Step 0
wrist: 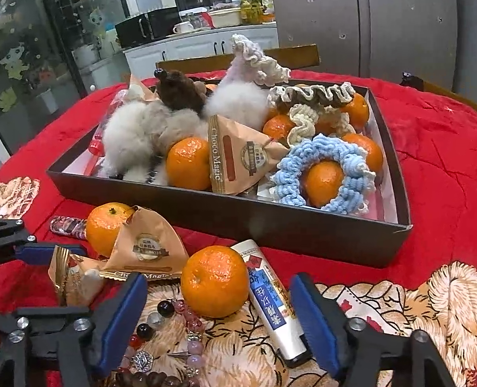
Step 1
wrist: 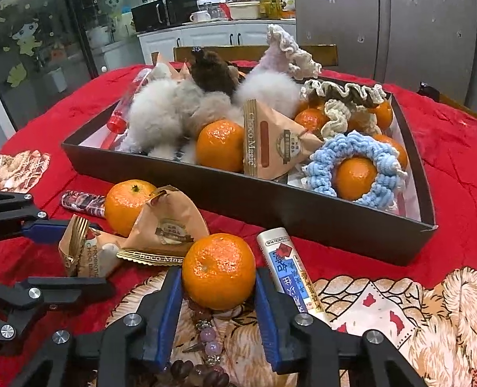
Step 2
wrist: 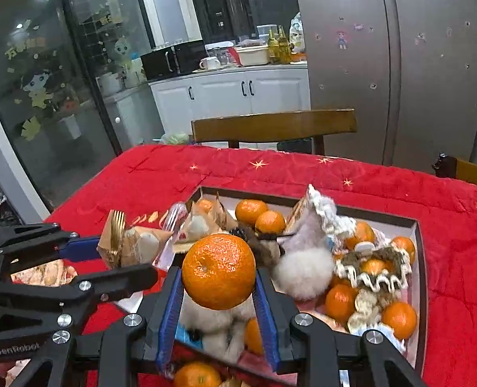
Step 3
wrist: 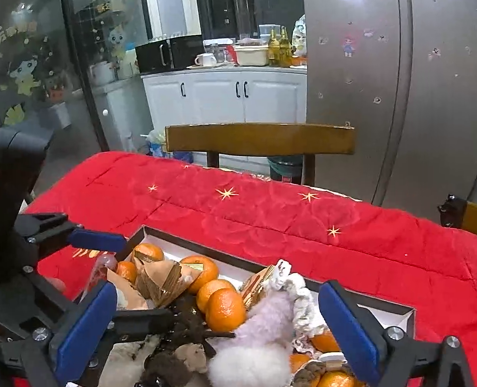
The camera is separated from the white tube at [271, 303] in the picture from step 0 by 0.115 m.
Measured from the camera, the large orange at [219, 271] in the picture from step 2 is 0.101 m away.
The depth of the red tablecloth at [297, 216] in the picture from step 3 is 0.329 m.
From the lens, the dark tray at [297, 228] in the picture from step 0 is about 0.130 m away.
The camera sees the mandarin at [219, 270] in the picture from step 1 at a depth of 0.102 m.
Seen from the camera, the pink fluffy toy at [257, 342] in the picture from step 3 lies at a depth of 0.134 m.
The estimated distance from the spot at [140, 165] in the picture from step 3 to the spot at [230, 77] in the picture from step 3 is 1.244 m.
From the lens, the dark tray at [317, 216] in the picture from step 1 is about 0.131 m away.
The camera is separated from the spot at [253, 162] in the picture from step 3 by 1.646 m.
